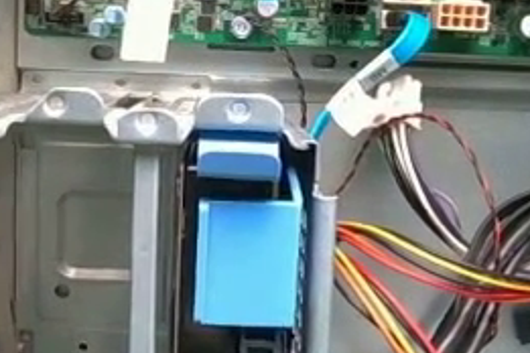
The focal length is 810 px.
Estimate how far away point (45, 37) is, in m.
0.300
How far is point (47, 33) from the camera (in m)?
0.297
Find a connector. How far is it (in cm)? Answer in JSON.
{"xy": [457, 13], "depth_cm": 29.0}
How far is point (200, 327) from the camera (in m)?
0.169
